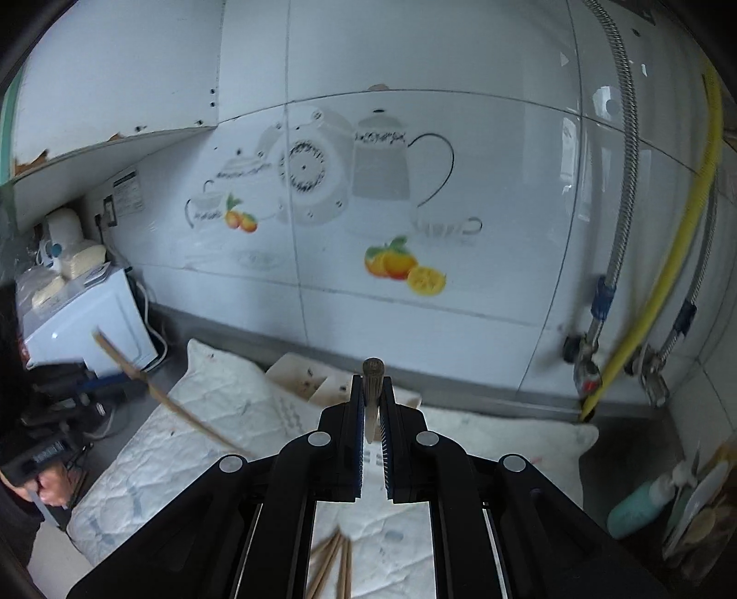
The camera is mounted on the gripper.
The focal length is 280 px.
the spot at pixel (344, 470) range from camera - 2.7 inches
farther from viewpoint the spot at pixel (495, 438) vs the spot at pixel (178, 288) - The spot at pixel (178, 288)
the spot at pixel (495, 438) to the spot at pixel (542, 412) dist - 3.2 inches
